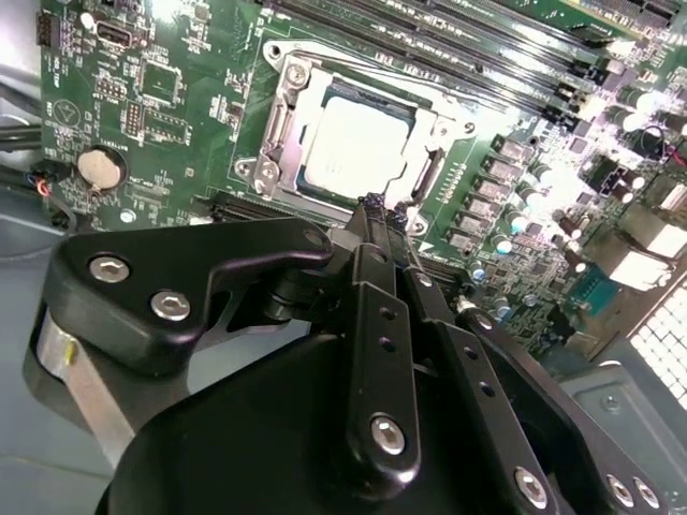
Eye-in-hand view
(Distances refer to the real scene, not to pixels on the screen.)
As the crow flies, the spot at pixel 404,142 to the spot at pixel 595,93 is 3.2 inches.
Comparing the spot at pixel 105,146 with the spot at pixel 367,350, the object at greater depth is the spot at pixel 105,146.
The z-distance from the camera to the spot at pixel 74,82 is 7.5 inches.
